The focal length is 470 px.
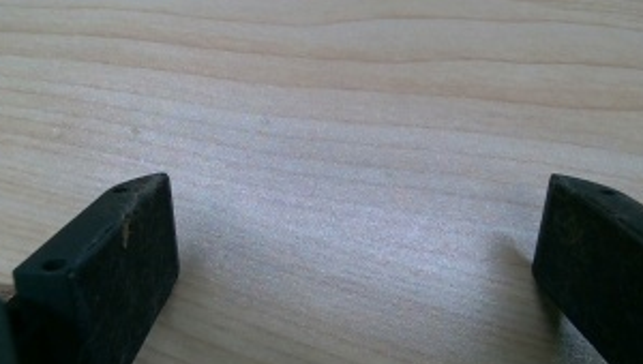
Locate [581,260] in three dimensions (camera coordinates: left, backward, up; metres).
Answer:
(-0.043, -0.077, -0.013)

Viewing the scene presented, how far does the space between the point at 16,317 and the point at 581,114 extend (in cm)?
12.6

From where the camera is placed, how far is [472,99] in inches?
4.74

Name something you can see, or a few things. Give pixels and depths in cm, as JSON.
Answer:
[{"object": "counter", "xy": [316, 58], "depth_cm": 12.6}]

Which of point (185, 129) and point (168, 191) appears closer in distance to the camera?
point (168, 191)

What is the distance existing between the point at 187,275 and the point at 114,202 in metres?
0.030

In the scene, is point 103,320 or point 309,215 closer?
point 103,320

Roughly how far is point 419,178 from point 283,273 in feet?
0.125

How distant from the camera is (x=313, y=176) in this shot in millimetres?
109

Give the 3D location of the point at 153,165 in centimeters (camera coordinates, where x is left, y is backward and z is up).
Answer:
(4.0, -11.0, 0.4)

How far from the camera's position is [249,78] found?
0.123m

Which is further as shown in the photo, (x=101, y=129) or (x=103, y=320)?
(x=101, y=129)

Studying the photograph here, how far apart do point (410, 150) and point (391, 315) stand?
0.040m

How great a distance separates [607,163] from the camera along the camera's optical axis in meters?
0.112

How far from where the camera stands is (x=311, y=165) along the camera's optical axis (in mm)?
110

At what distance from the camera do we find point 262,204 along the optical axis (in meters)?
0.105

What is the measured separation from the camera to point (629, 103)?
0.120 meters

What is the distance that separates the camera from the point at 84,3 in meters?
0.136
